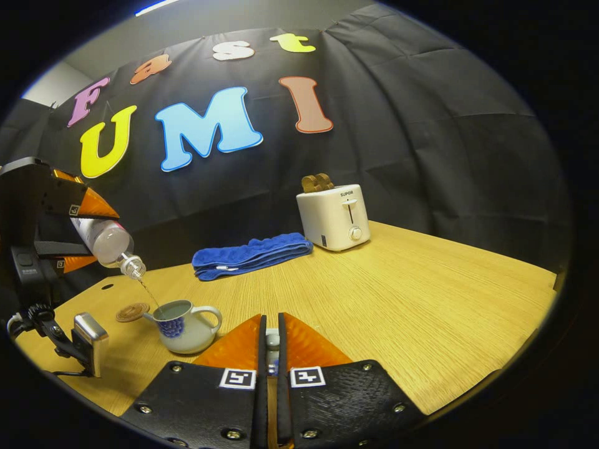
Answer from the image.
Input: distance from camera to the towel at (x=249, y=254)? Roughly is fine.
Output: 54 cm
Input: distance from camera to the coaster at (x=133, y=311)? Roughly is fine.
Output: 27 cm
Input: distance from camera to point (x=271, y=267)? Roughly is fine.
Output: 48 cm
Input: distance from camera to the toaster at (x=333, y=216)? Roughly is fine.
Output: 47 cm
